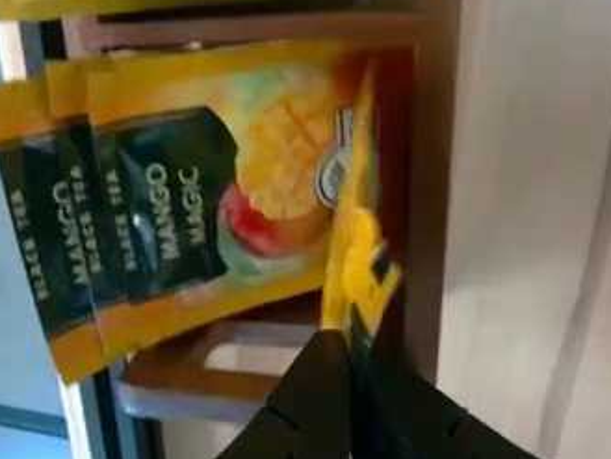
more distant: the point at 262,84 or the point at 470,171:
the point at 470,171
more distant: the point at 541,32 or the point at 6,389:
the point at 6,389
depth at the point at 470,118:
16.2 centimetres
